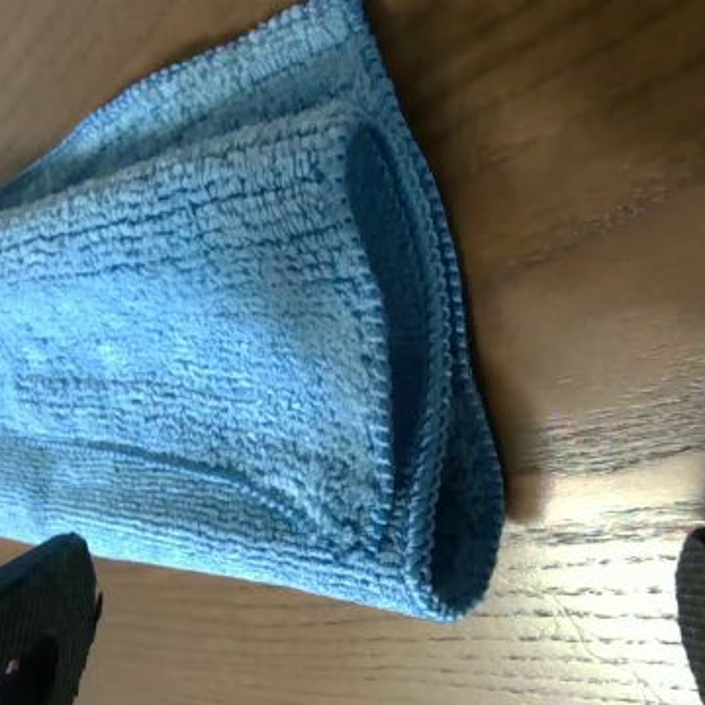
Measure the sideways offset of the cloth at pixel (147, 361) from the jaws. (in millimetres) Just the number. Positive means left.
53
If the hand keeps moving straight where it points, how far until the fingertips are level with the cloth at pixel (147, 361) (millimetres)? Just the number.
62
